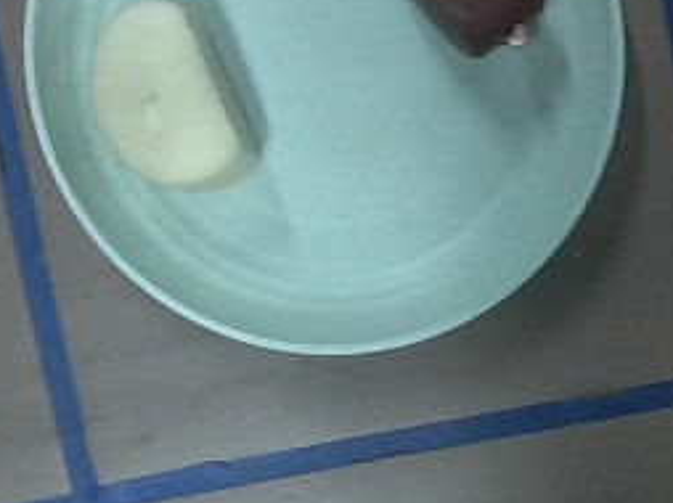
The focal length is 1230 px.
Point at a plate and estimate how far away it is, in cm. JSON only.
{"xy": [422, 176], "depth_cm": 43.4}
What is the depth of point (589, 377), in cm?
44.5
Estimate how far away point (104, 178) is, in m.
0.423
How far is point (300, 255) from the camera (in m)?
0.436
